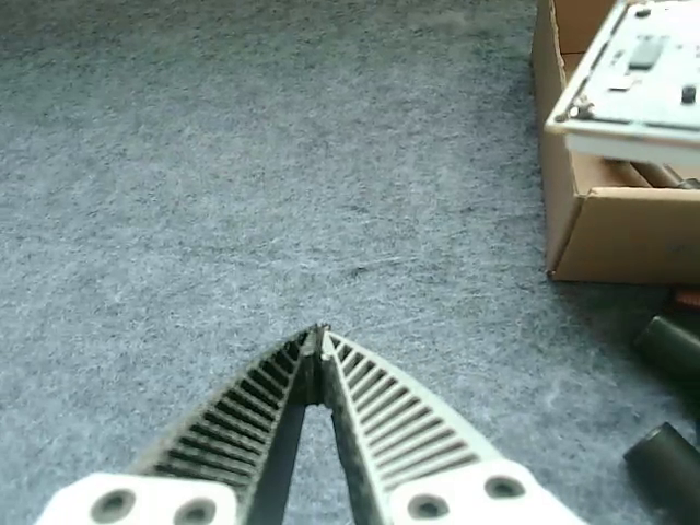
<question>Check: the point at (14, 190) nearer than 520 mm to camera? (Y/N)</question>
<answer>Y</answer>
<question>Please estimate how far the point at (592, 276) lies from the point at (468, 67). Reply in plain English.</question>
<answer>The 3D distance between the point at (592, 276) and the point at (468, 67) comes to 151 mm.</answer>
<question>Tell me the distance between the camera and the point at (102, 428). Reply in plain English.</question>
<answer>The camera sees the point at (102, 428) at a depth of 202 mm.</answer>
